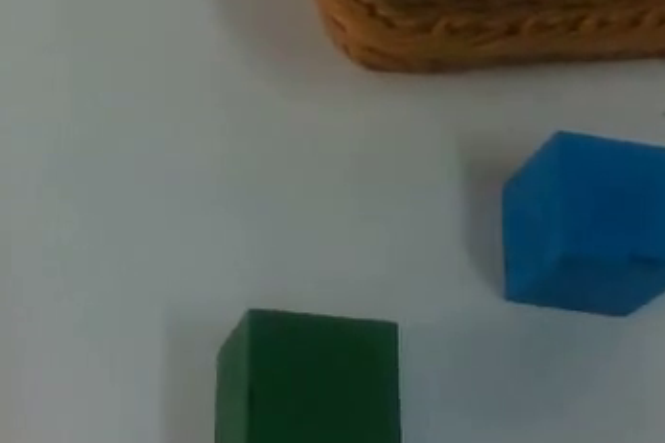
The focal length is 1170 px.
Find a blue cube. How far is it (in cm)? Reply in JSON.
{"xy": [596, 219], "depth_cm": 41.1}
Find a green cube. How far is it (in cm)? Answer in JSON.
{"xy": [309, 399], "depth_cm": 35.8}
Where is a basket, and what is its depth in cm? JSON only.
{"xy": [411, 33], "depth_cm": 40.7}
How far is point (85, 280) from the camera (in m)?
0.41
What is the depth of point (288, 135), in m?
0.45
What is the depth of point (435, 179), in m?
0.46
